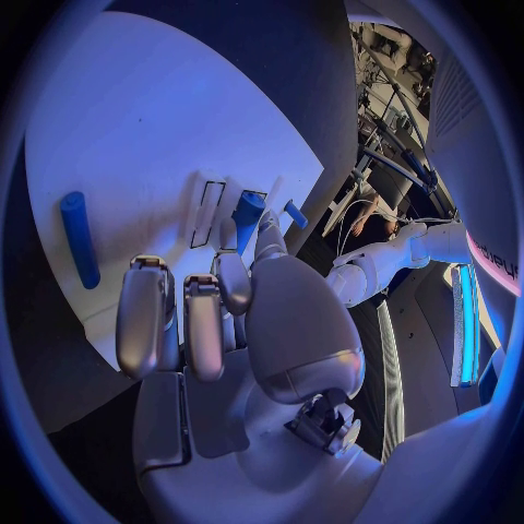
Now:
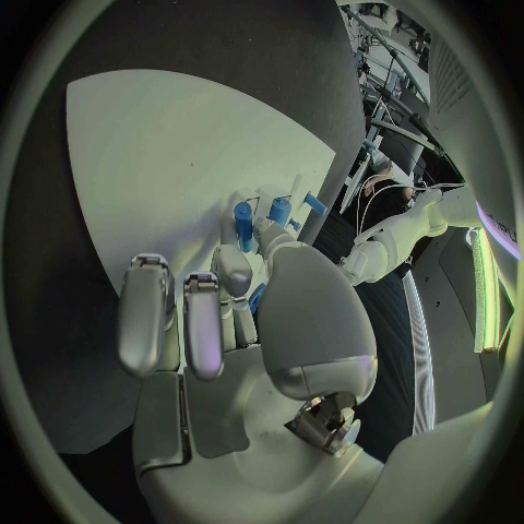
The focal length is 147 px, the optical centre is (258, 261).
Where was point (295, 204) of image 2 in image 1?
[273, 209]
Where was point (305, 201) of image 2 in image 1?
[285, 209]
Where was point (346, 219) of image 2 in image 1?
[327, 244]
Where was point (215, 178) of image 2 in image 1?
[174, 147]
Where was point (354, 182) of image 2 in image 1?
[339, 209]
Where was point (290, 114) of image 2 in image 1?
[277, 102]
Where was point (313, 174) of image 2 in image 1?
[298, 182]
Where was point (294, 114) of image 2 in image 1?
[281, 104]
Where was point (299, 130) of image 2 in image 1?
[286, 125]
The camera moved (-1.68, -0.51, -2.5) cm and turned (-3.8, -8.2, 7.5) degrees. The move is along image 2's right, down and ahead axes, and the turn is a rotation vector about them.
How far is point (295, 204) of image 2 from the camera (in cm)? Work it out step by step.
Match in image 1: (273, 209)
Lens distortion: too large to triangulate
Depth ≈ 23.6 cm
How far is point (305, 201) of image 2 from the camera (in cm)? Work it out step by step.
Match in image 1: (285, 209)
Lens distortion: too large to triangulate
Depth ≈ 25.8 cm
